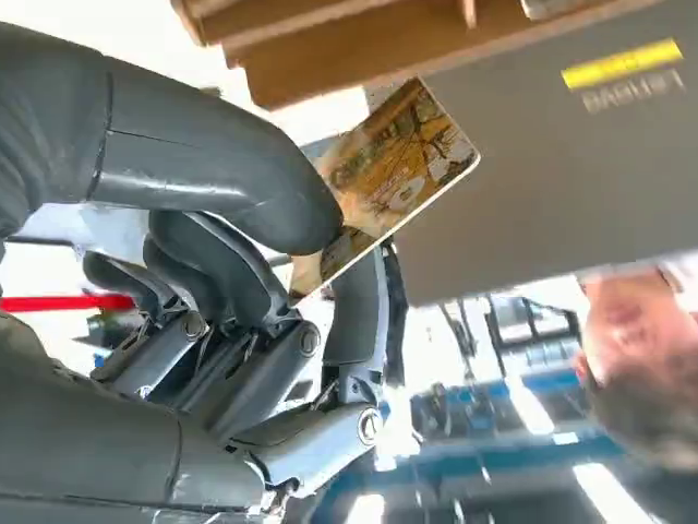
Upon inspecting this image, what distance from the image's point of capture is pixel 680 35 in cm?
33.2

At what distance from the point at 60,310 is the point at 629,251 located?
53.63 inches

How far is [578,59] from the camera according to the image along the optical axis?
13.62 inches

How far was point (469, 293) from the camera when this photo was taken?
315 millimetres

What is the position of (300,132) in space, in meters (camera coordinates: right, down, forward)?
(-0.066, -0.173, 0.631)

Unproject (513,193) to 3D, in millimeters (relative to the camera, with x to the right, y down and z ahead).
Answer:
(112, -47, 327)

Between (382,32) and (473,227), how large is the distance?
0.536ft

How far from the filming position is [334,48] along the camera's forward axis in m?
0.203

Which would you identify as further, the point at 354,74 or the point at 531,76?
the point at 531,76

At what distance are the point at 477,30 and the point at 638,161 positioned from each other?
18.6cm

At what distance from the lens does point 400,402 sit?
2233 millimetres

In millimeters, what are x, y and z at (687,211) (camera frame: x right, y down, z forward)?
(208, -31, 295)

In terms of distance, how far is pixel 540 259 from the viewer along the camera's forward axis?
309 millimetres

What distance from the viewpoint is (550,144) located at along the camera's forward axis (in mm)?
331

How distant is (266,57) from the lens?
208 mm

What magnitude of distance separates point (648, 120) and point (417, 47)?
0.212 m

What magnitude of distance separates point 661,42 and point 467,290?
222mm

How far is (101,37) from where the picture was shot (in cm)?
35.8

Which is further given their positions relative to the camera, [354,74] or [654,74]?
[654,74]

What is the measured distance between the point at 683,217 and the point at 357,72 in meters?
0.230

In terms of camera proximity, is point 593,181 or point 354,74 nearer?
point 354,74
